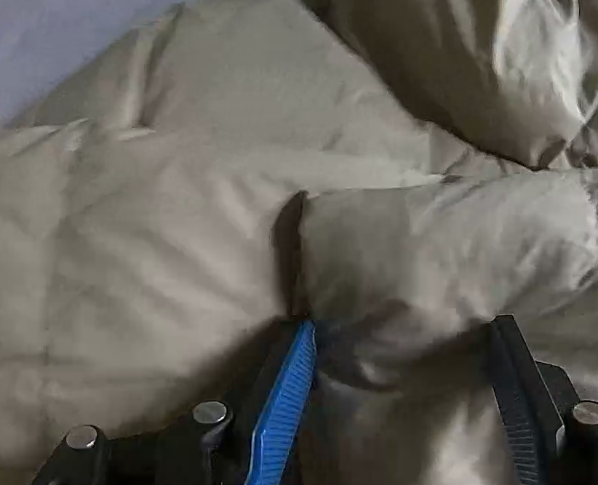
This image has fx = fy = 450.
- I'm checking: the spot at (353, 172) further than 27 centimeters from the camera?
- No.
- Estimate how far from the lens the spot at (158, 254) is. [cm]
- Roughly 11.1 centimeters.
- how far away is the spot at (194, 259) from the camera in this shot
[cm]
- Roughly 11.2 centimeters.
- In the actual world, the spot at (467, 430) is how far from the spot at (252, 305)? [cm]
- Roughly 6.1 centimeters.
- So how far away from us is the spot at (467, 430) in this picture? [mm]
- Roughly 94 millimeters.
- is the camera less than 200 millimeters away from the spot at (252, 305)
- Yes.
